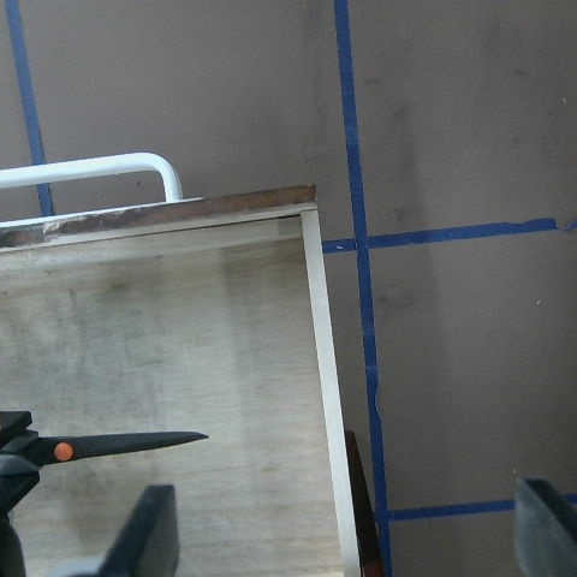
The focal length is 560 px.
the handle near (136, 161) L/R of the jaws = left
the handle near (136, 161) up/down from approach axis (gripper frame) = 11.5 centimeters up
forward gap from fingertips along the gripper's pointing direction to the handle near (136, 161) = 16.3 centimeters
